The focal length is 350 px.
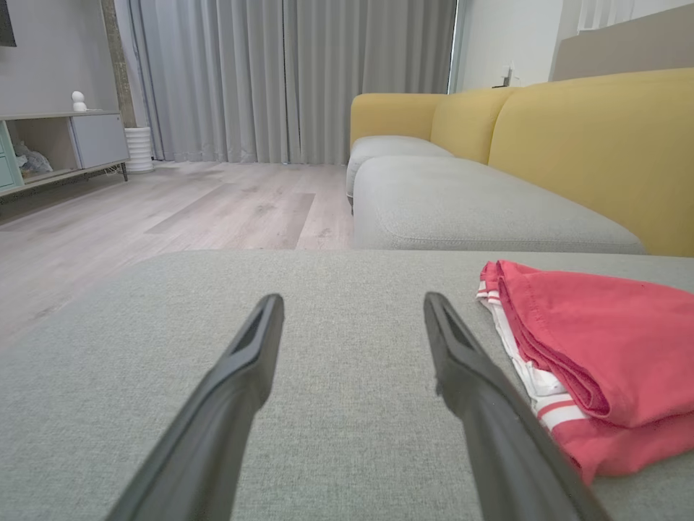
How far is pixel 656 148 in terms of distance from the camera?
0.722 meters

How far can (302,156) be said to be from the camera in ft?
11.989

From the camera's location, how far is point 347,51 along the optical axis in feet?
10.890

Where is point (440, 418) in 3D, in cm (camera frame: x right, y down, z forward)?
(5.8, 9.8, 21.2)

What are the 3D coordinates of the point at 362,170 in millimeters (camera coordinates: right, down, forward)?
(63, -364, 1447)

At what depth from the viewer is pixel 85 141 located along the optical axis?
2.211 metres

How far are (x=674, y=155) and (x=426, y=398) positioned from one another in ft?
2.656

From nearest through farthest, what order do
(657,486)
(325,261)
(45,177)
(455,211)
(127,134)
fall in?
1. (657,486)
2. (325,261)
3. (455,211)
4. (45,177)
5. (127,134)

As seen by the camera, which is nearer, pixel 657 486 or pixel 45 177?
pixel 657 486

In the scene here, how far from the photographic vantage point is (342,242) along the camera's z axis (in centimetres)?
157.3

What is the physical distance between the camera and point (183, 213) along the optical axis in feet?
6.361

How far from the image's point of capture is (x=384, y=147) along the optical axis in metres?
1.981

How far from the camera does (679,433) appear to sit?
7.32 inches

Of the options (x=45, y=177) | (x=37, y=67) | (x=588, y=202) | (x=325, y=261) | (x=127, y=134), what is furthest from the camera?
(x=127, y=134)

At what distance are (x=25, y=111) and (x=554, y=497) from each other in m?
3.042

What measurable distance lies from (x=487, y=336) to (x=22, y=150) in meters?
2.699

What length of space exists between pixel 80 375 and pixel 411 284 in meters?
0.294

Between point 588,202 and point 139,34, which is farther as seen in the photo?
point 139,34

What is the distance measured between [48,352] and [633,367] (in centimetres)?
43.3

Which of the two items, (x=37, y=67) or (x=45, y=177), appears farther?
(x=37, y=67)

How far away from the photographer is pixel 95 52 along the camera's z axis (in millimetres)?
2759

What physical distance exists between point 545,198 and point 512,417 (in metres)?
0.940

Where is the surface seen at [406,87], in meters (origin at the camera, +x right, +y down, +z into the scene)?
(0.573, -1.656, 3.436)
